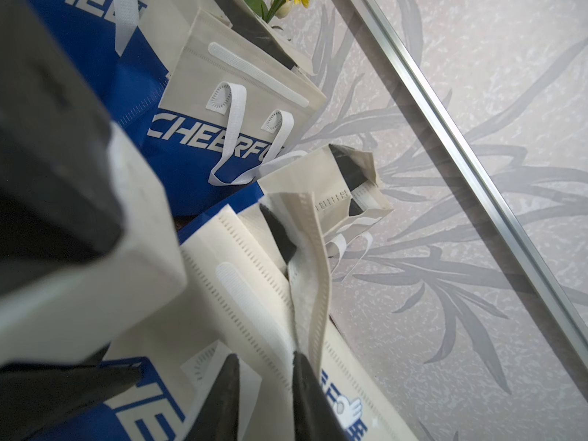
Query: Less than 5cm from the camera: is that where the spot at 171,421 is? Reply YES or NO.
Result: NO
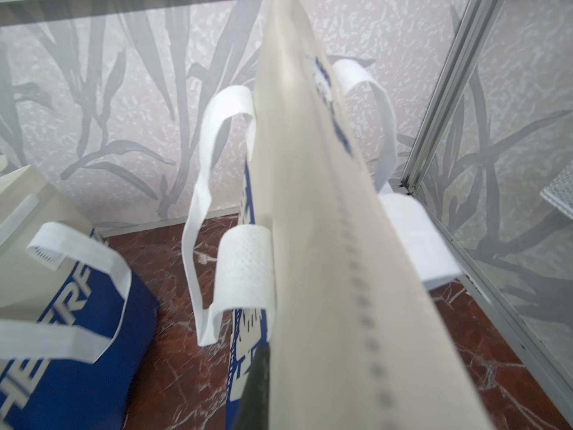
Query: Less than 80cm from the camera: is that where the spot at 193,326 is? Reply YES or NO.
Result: YES
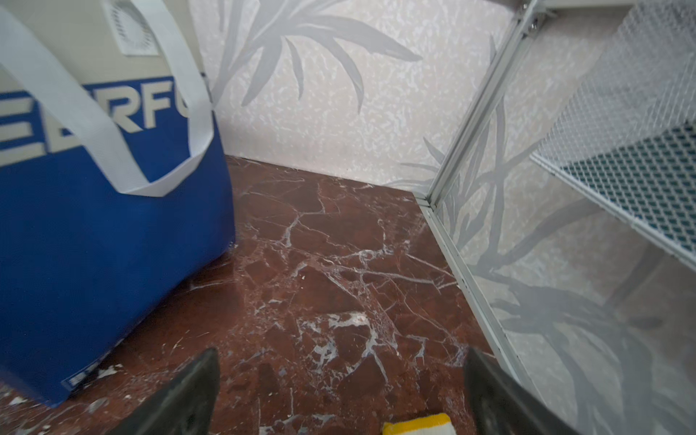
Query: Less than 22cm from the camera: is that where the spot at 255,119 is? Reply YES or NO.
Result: NO
